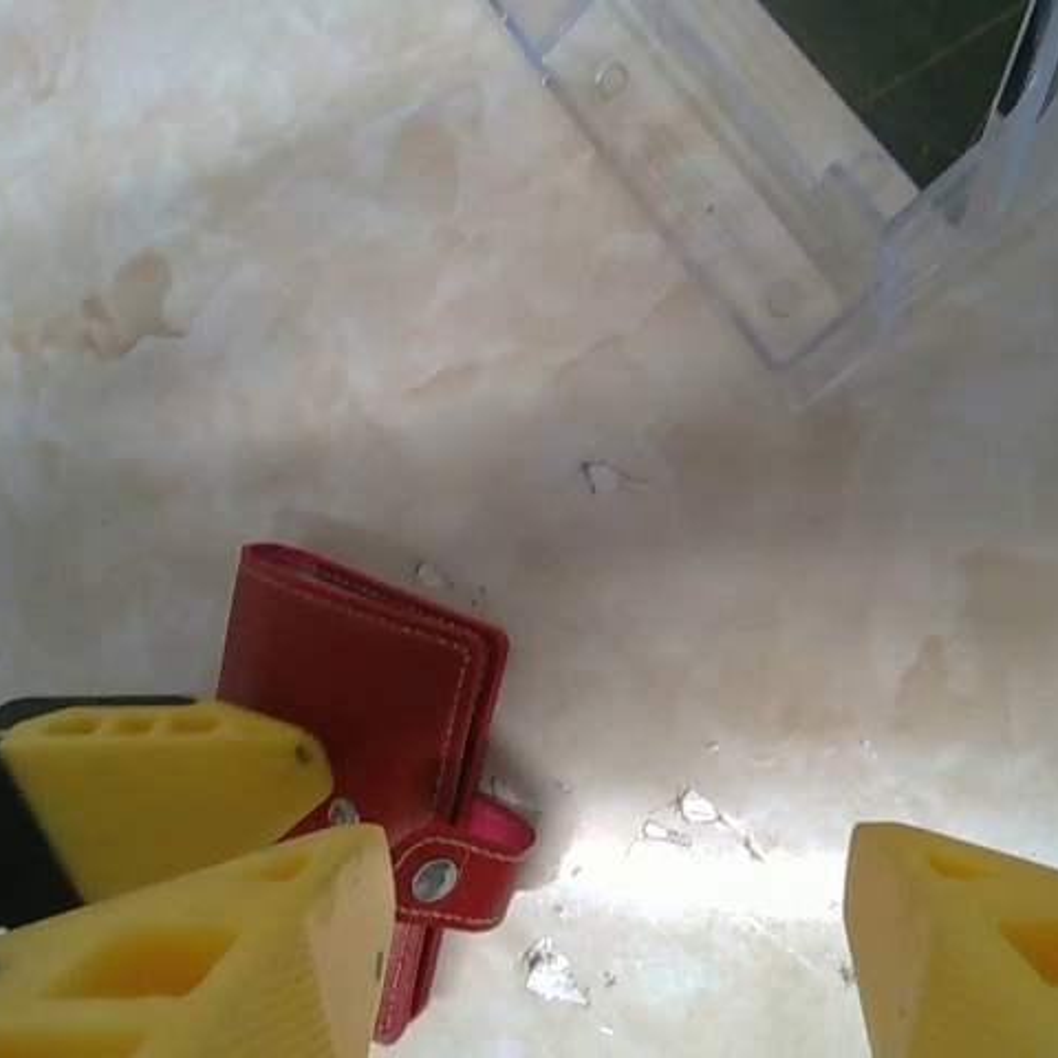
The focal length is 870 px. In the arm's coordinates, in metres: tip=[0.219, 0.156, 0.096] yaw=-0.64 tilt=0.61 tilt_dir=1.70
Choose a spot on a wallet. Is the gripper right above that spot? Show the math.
Wallet: pixel (360, 684)
Where the gripper would land: (807, 706)
Error right in the image: about -0.096 m
Error up in the image: about 0.001 m
Image right, in the arm's axes = (cos(yaw), sin(yaw)) = (cos(-0.64), sin(-0.64)) = (0.802, -0.597)
Image up, in the arm's axes = (-sin(yaw), cos(yaw)) = (0.597, 0.802)
Move = error right * image right + error up * image up = -0.096 * (0.802, -0.597) + 0.001 * (0.597, 0.802) = (-0.076, 0.058) m
Target = tip + move = (0.219, 0.156) + (-0.076, 0.058) = (0.143, 0.214) m
Distance to move = sqrt((-0.076)^2 + 0.058^2) = 0.096 m
Lined up (within 0.02 m)? 0.096 >= 0.02, so no
